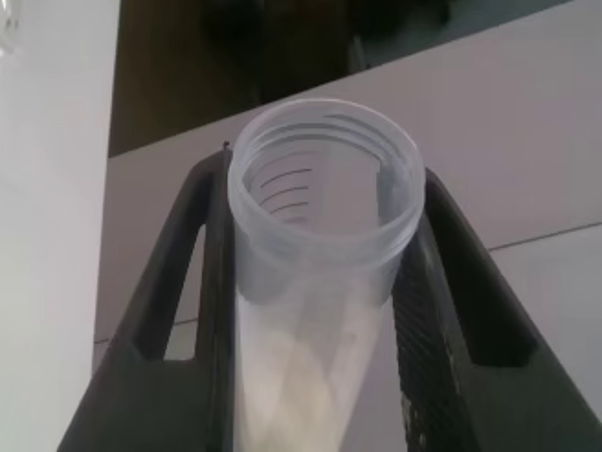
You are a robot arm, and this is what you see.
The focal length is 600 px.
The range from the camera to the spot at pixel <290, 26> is 3636 millimetres.
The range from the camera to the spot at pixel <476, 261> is 101 millimetres.
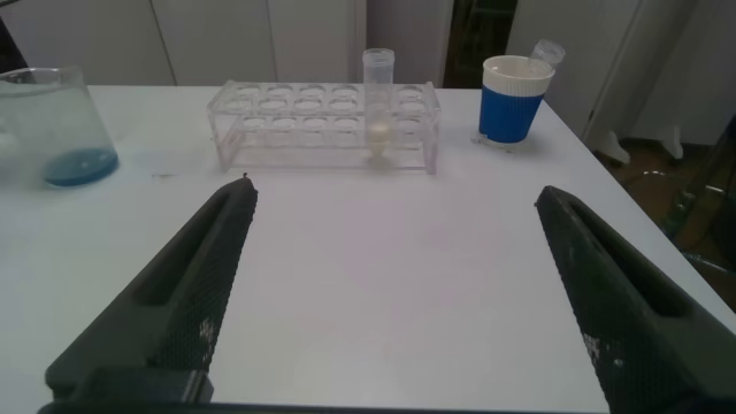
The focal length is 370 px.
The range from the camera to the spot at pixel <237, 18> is 1252 millimetres.
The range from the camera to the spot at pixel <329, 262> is 312 millimetres.
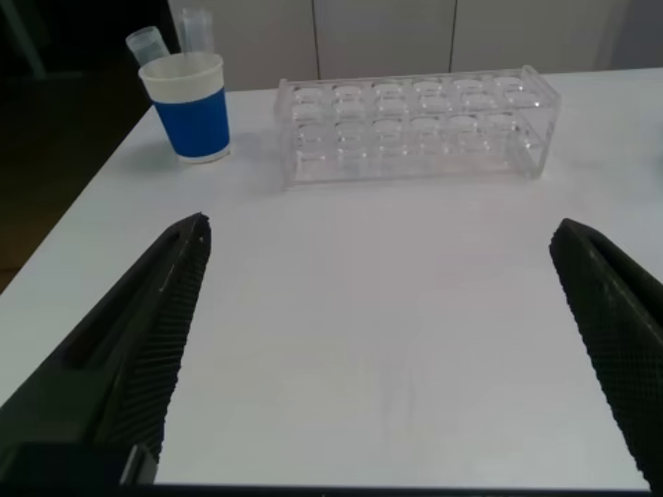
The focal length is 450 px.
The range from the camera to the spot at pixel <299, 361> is 272 millimetres.
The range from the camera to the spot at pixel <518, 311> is 288 millimetres.
